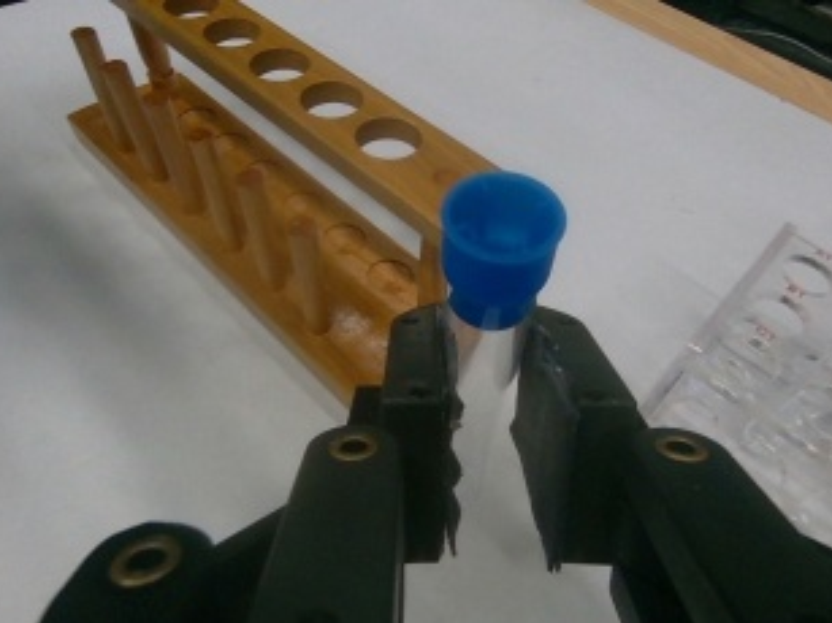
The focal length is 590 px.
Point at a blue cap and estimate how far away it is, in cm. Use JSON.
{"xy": [502, 212], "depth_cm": 7.1}
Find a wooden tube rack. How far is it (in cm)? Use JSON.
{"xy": [313, 264], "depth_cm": 20.2}
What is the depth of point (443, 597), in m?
0.194
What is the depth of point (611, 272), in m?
0.286
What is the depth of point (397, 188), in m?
0.185
